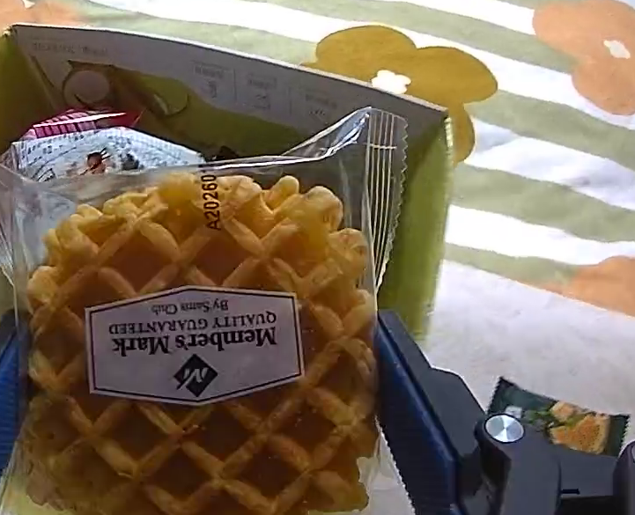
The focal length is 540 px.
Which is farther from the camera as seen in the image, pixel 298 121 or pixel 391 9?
pixel 391 9

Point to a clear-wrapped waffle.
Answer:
(197, 356)

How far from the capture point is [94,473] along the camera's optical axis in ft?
0.322

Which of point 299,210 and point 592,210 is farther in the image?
point 592,210

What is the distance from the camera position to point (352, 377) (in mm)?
108

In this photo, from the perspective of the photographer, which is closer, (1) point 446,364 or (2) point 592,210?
(1) point 446,364

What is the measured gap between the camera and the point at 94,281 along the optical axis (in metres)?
0.103

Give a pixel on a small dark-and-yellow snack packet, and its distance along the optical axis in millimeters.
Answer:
[563,422], 288 millimeters

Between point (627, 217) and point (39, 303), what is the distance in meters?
0.657

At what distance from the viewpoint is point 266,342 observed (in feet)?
0.342

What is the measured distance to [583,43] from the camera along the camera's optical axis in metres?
0.730

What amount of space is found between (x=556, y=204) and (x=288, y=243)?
22.44 inches

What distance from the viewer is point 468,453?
0.264 feet

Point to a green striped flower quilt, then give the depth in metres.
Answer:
(550, 74), 0.704 metres

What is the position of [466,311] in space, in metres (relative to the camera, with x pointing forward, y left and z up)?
(0.336, -0.095, -0.035)

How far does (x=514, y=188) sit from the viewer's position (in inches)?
24.07

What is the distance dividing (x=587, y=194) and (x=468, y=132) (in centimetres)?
17.1

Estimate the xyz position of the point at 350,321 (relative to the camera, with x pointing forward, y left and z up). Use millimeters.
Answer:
(109, -7, -13)

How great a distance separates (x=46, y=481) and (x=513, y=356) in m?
0.284

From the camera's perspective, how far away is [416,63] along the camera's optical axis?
711 millimetres
